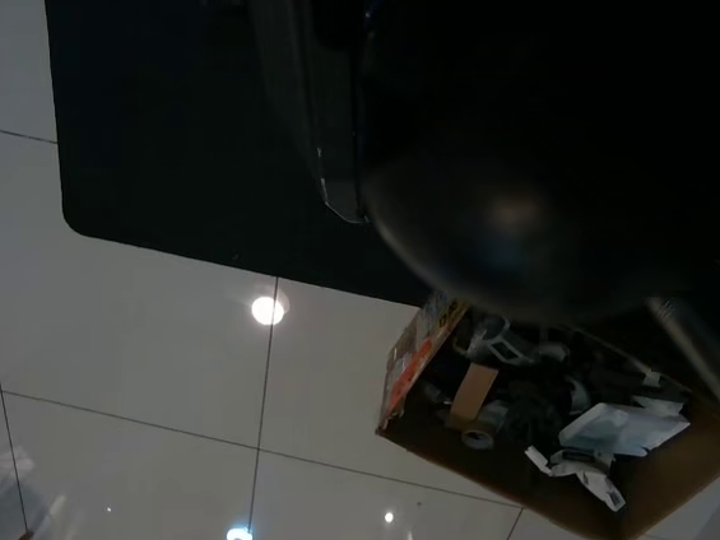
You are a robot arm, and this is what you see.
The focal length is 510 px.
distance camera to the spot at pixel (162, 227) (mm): 764
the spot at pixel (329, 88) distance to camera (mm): 70
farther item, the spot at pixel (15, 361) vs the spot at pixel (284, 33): spot at pixel (15, 361)
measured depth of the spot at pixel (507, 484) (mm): 757
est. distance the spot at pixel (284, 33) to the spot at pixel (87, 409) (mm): 1063
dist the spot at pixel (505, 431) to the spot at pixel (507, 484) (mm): 84
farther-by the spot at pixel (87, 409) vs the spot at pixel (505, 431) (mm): 202
